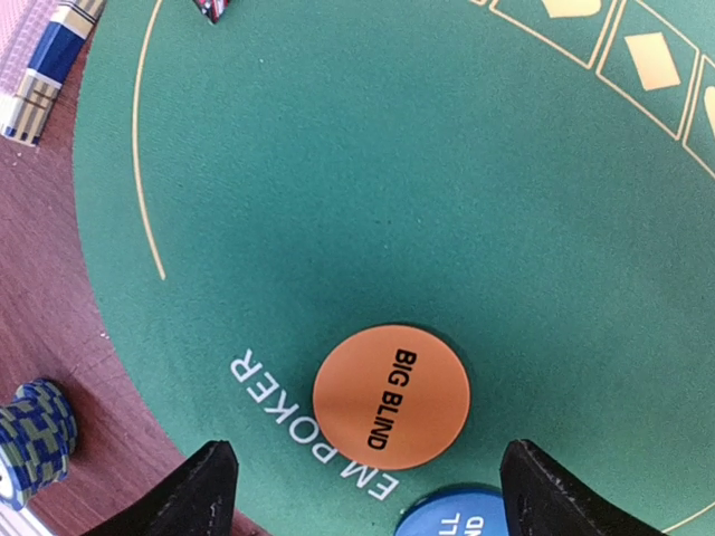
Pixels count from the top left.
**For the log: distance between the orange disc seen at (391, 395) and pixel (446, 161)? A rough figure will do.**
7 cm

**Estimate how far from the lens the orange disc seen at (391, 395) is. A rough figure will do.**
11 cm

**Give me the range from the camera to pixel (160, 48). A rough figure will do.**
12 cm

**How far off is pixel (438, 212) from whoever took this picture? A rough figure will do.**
11 cm

